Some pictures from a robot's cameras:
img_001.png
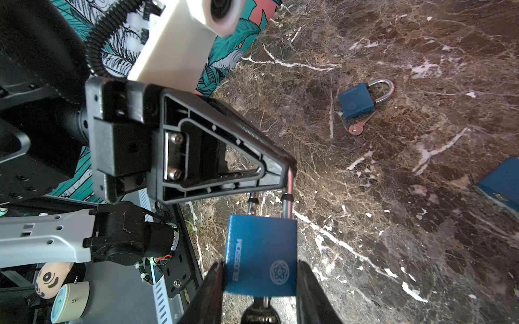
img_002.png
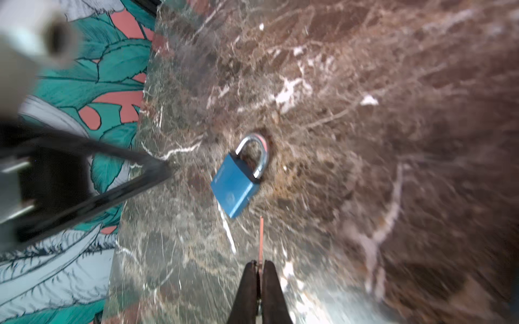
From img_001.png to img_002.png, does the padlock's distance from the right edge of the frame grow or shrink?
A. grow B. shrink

A.

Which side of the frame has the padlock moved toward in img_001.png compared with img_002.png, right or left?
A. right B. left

A.

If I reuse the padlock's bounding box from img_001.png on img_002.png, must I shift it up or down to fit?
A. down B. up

A.

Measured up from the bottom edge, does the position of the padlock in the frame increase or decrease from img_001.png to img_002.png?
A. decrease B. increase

A.

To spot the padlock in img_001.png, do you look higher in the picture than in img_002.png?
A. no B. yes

B.

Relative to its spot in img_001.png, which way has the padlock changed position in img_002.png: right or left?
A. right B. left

B.

